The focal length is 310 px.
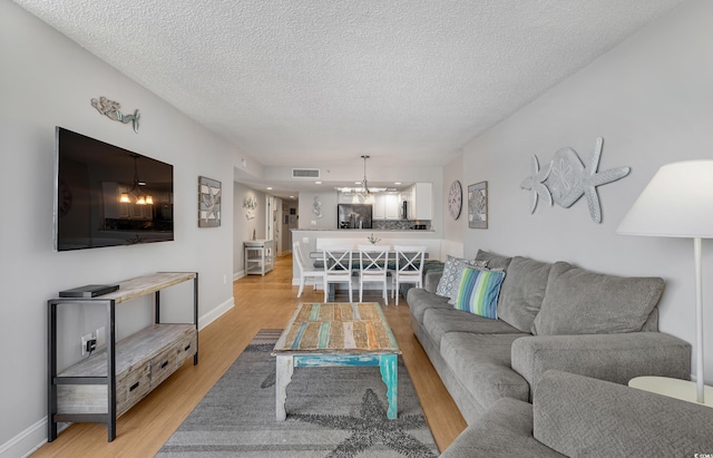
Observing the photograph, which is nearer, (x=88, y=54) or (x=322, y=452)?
(x=322, y=452)

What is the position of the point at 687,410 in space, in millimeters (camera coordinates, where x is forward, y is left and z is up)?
(848, -894, -490)

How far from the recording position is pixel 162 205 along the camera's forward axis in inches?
108

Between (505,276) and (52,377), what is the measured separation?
322 centimetres

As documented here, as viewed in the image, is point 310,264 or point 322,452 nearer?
point 322,452

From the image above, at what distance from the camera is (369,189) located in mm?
7906

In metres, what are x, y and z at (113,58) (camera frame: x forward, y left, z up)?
(2.21, 1.71, 1.20)

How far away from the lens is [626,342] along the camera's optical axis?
155 centimetres

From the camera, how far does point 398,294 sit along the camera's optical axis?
5.02 meters

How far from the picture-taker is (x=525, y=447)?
106cm

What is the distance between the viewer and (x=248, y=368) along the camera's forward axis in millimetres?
2703

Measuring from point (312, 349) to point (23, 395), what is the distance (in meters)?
1.56

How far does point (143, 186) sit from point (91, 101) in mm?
642

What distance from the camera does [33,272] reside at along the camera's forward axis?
5.78ft

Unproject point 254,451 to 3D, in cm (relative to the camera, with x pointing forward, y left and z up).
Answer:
(170, 55, -120)

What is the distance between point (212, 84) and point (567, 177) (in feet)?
9.66

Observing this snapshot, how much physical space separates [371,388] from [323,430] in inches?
22.7

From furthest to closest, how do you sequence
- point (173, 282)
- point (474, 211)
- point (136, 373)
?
point (474, 211) → point (173, 282) → point (136, 373)

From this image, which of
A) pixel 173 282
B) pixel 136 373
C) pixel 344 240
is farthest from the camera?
pixel 344 240

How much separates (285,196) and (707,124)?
9769mm

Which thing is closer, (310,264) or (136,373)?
(136,373)

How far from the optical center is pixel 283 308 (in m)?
4.65

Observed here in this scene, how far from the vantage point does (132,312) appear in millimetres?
2557
